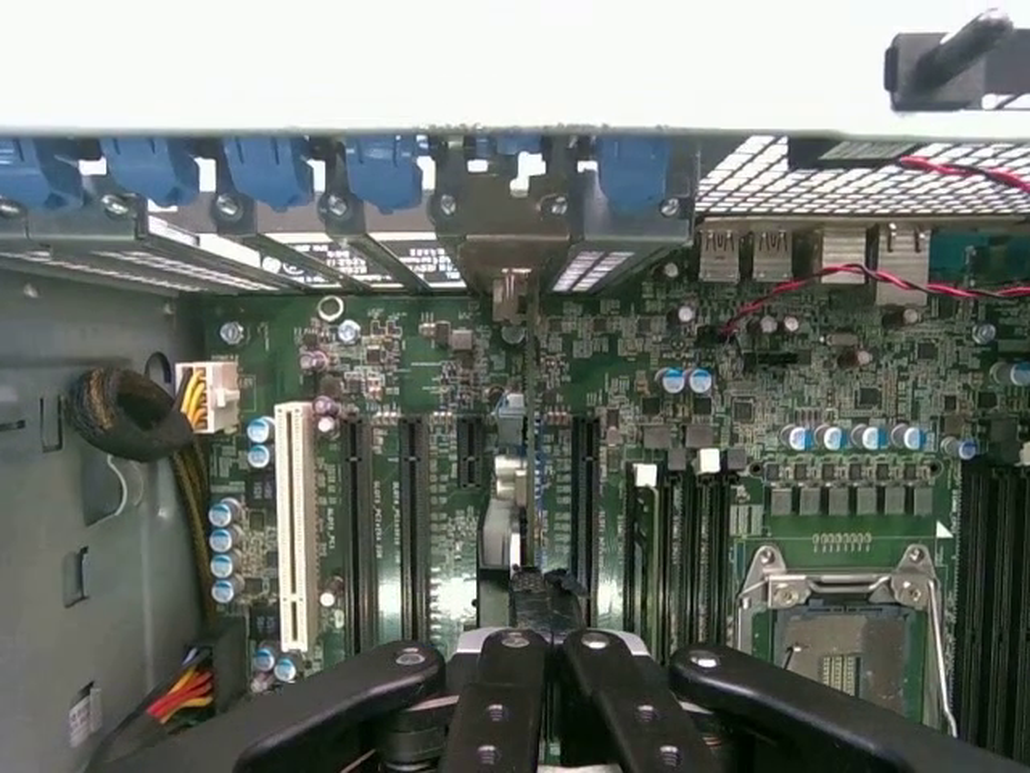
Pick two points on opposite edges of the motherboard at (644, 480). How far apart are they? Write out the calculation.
Physical span ~ 27.4 cm
Endpoints: (211, 457), (961, 497)
Span in the image = sqrt((961 - 211)**2 + (497 - 457)**2) = 751 px
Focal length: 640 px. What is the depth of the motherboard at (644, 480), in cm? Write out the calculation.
Depth = focal length * physical span / span in the image = 640 * 27.4 / 751 = 23.4 cm
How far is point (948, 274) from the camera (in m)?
0.224
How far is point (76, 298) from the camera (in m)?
0.169
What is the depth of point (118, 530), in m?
0.188
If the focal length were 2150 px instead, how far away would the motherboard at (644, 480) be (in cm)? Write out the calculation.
Depth = focal length * physical span / span in the image = 2150 * 27.4 / 751 = 78.4 cm
